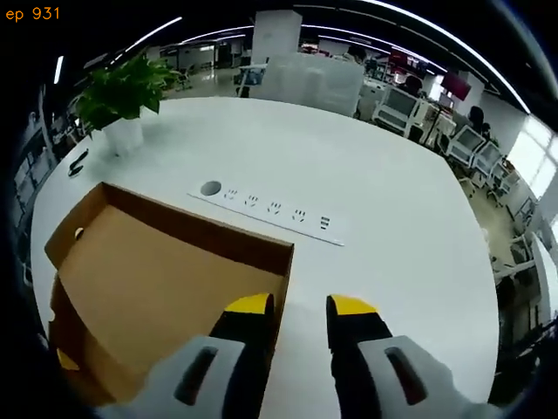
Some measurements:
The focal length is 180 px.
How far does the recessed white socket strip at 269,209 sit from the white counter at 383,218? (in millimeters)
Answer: About 208 mm.
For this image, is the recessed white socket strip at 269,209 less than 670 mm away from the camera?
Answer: Yep.
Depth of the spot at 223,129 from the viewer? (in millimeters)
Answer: About 481 mm.
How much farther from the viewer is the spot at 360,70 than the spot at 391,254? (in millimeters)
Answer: About 311 mm.
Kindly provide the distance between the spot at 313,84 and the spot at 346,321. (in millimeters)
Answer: About 866 mm.
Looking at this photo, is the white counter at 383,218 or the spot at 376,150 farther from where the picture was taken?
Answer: The spot at 376,150.
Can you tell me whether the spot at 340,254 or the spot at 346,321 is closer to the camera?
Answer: The spot at 346,321.
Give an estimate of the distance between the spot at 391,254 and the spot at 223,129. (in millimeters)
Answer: About 532 mm.
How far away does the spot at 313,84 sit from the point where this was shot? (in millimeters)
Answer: About 672 mm.
